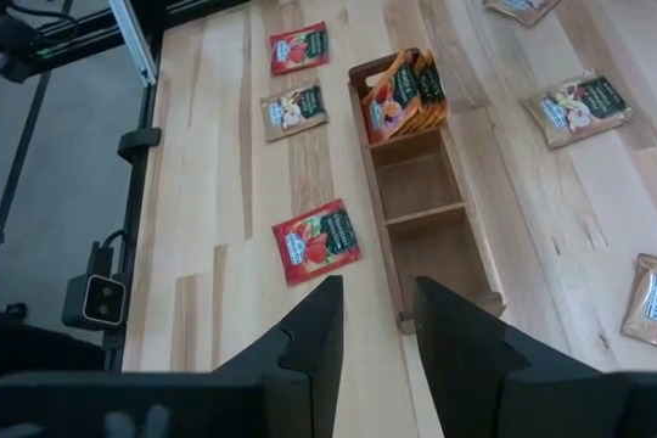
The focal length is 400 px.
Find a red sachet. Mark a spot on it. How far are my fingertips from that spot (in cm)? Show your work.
Where the fingertips would meet: pixel (378, 288), depth ≈ 10.9 cm
Red sachet: pixel (319, 248), depth ≈ 37.4 cm
Forward = object depth - fingertip depth = 37.4 - 10.9 = 26.5 cm
Right of the fingertips ≈ -3.0 cm
Down from the fingertips ≈ 0.7 cm
Distance = √(forward² + right² + down²) = √(26.5² + (-3.0)² + 0.7²) = 26.7 cm
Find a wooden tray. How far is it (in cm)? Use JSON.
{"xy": [419, 189], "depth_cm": 37.1}
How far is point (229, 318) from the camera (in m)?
0.374
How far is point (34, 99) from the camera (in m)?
2.176
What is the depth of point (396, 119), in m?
0.351
